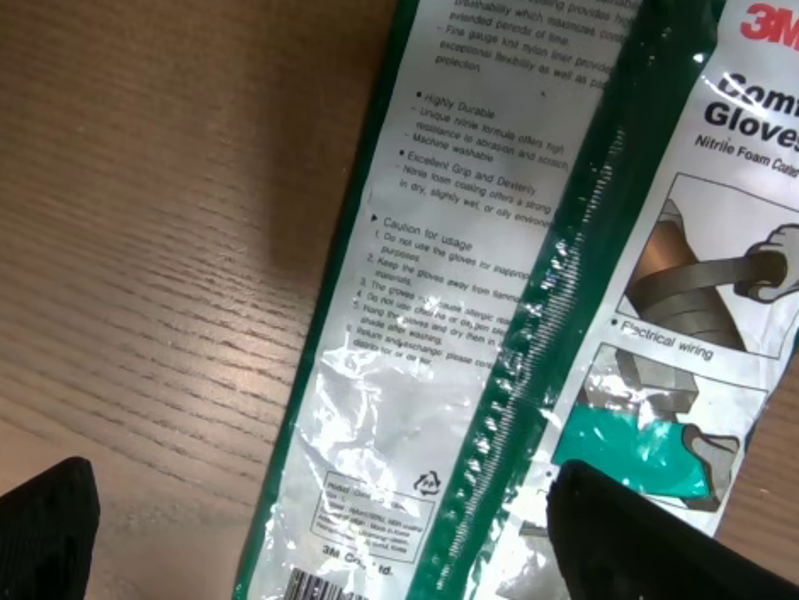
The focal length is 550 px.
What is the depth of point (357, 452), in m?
0.166
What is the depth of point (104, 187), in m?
0.165
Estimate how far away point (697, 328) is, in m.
0.144
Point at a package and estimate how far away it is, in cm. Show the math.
Pixel: (595, 243)
Endpoints: (337, 238), (786, 365)
Size in pixels = sqrt((786 - 337)^2 + (365 - 238)^2) = 467 px
Actual size ≈ 12.6 cm
Depth = focal length * actual size / size in pixels = 550 * 12.6 / 467 = 14.8 cm
